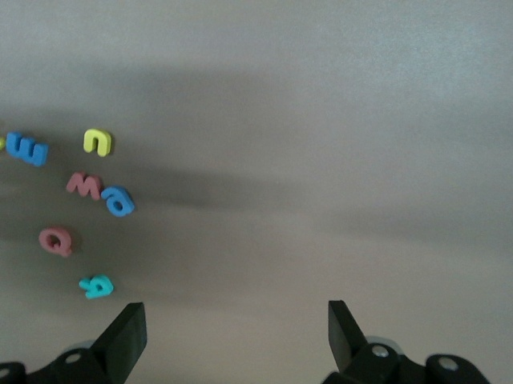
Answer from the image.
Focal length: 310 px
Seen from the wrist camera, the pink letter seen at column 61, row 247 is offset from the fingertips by 0.212 m left.
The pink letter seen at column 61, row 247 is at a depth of 0.350 m.
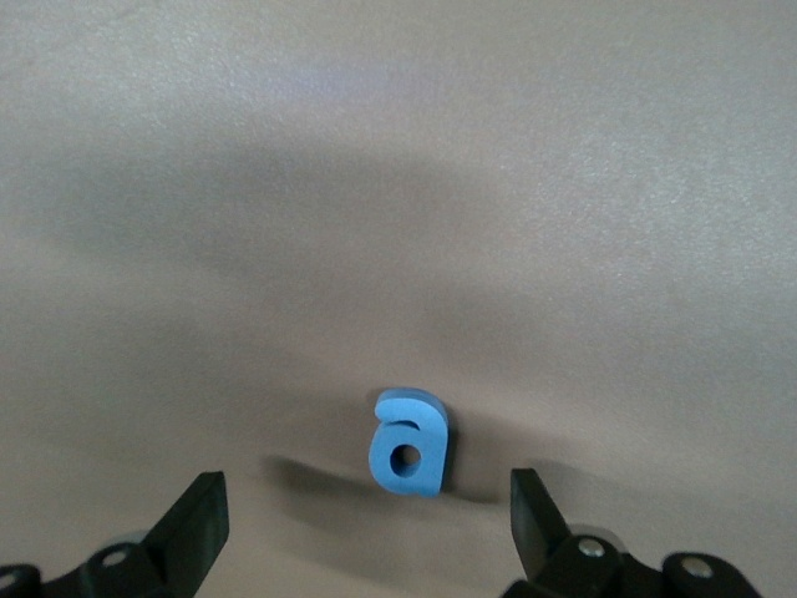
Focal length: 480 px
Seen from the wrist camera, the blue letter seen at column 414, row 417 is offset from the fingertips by 0.014 m right.
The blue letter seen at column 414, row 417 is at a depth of 0.144 m.
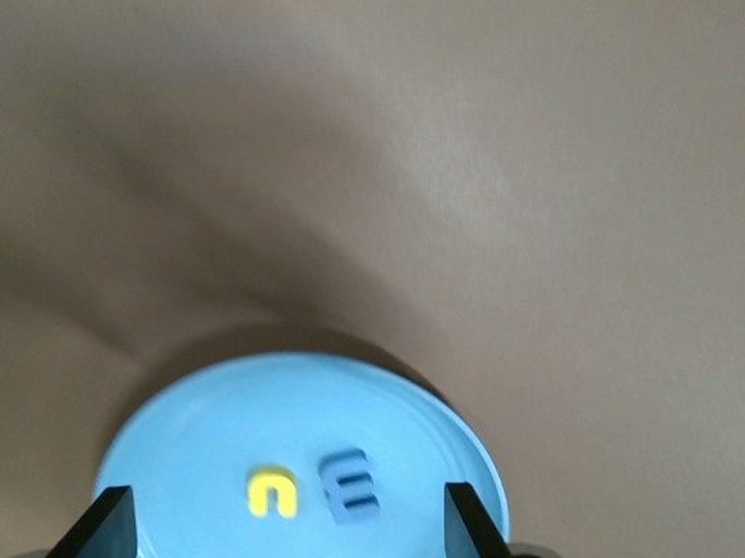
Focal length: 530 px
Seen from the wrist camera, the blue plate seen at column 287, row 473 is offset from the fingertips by 0.007 m left.
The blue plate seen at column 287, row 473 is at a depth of 0.253 m.
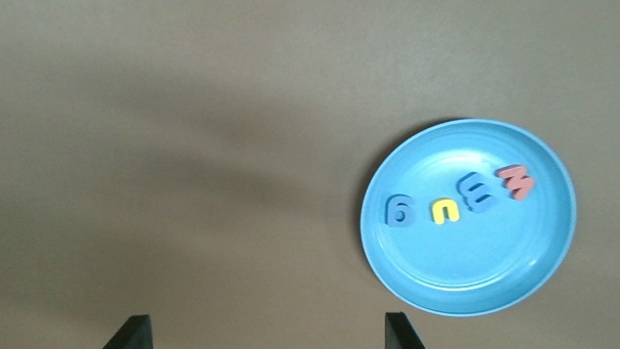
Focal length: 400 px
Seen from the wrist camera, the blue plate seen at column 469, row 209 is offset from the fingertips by 0.182 m right.
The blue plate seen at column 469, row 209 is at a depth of 0.384 m.
